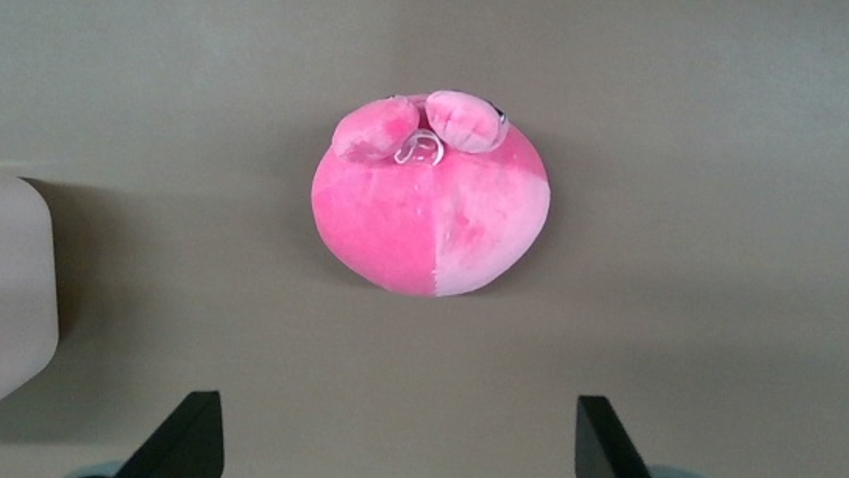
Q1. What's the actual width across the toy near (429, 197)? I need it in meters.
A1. 0.185 m

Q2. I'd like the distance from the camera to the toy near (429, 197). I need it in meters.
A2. 0.418 m

